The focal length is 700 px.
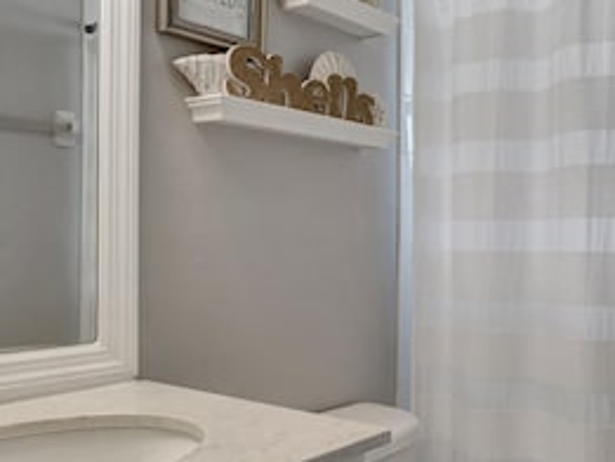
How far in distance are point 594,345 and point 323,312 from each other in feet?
2.09

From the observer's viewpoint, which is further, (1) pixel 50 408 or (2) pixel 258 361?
(2) pixel 258 361

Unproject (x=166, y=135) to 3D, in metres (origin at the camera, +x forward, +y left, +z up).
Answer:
(1.37, 0.24, 0.17)

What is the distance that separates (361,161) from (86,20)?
0.71 meters

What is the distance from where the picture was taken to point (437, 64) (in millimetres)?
1827

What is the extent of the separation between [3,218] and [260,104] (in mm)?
469

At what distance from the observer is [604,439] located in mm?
1497

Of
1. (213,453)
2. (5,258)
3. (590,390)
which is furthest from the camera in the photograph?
(590,390)

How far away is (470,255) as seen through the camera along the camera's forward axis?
172 cm

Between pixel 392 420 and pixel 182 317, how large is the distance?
53 centimetres

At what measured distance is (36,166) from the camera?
4.09 ft

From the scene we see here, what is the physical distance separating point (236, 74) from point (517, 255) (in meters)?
0.77

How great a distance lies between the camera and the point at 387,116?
73.4 inches

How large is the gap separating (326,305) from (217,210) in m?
0.38

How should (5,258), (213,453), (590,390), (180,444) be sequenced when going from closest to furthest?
(213,453) < (180,444) < (5,258) < (590,390)

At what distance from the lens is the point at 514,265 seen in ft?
5.42

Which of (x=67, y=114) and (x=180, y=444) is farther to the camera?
(x=67, y=114)

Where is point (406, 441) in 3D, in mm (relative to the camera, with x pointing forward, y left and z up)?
(1499, -219, -457)

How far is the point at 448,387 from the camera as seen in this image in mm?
1772

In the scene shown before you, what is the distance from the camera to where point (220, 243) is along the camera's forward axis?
146 cm

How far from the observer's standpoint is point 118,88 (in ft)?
4.27

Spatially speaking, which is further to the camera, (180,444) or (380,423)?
(380,423)

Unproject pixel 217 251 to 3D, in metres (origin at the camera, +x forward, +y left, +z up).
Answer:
(1.45, 0.16, -0.04)
